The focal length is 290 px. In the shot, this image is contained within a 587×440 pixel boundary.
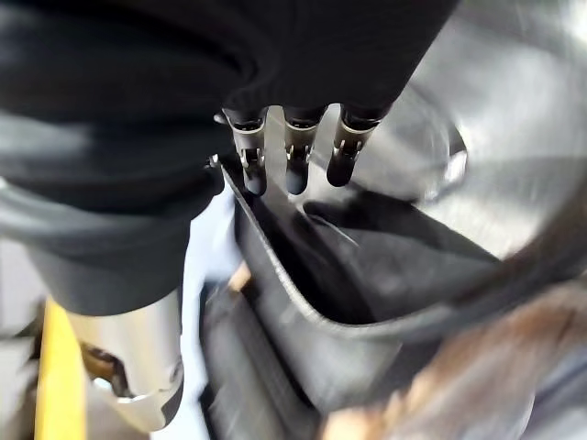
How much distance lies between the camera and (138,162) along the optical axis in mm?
48

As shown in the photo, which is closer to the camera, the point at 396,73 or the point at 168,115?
the point at 168,115

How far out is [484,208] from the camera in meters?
0.185

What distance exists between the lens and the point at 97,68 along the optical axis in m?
0.037

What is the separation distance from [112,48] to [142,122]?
11 millimetres

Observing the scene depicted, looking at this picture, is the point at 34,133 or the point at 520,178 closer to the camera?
the point at 34,133

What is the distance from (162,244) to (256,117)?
8.9cm

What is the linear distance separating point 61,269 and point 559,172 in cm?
22.7

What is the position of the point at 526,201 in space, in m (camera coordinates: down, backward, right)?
(-0.019, -0.171, 0.145)

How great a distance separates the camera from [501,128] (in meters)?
0.186

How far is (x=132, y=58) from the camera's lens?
0.038 meters

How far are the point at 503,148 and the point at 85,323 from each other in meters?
0.232

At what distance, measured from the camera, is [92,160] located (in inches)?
1.76

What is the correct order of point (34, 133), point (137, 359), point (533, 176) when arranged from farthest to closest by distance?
1. point (533, 176)
2. point (137, 359)
3. point (34, 133)

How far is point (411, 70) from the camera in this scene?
76mm

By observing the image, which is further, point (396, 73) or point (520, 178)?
point (520, 178)

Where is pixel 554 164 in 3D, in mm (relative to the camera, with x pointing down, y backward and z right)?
(-39, -164, 156)

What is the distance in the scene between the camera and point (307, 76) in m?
0.067

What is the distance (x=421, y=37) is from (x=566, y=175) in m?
0.162

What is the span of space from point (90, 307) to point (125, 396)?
0.086 ft

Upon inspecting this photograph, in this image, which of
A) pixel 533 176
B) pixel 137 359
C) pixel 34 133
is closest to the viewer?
pixel 34 133

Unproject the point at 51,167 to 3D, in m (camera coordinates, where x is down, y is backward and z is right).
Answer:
(-0.010, -0.042, -0.033)

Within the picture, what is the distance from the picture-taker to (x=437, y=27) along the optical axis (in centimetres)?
6.1
